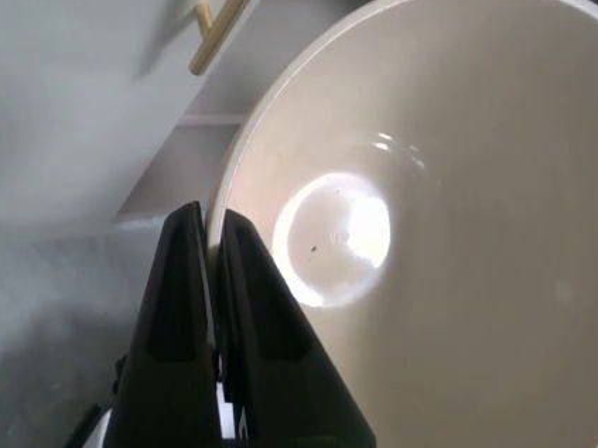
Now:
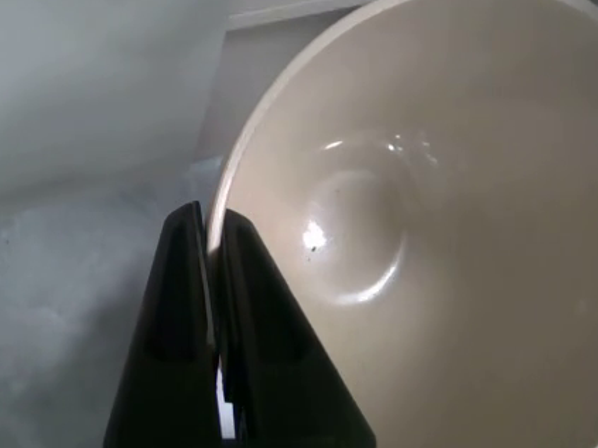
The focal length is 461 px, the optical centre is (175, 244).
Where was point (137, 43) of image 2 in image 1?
[112, 126]
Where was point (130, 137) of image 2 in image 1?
[71, 196]
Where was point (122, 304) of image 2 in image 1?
[26, 351]
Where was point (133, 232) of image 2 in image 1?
[42, 282]
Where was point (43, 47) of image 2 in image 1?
[42, 119]
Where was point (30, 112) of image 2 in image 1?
[2, 165]
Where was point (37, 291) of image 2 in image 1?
out of view
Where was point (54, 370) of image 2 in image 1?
out of view
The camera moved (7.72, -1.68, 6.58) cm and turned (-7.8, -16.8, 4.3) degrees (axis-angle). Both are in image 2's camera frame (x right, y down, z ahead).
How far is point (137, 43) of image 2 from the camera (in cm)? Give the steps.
Same point in image 1: (112, 126)
Lens distortion: small
With the camera's turn undone = (112, 126) rotated by (7.8, 16.8, -4.3) degrees = (237, 56)
Disparity in x = 237 − 137 = 100 px
Pixels from centre = 237 − 175 = 62 px
Depth = (focal length × move right − pixels from centre × move ahead) / disparity = (461 × 7.72 − 62 × 6.58) / 100 = (3558.92 − 407.96) / 100 = 3150.96 / 100 = 31.5 cm
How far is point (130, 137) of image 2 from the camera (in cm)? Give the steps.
Same point in image 1: (71, 196)
Lens distortion: small
With the camera's turn undone = (71, 196) rotated by (7.8, 16.8, -4.3) degrees = (202, 136)
Disparity in x = 202 − 130 = 72 px
Pixels from centre = 202 − 175 = 27 px
Depth = (focal length × move right − pixels from centre × move ahead) / disparity = (461 × 7.72 − 27 × 6.58) / 72 = (3558.92 − 177.66) / 72 = 3381.26 / 72 = 47.0 cm
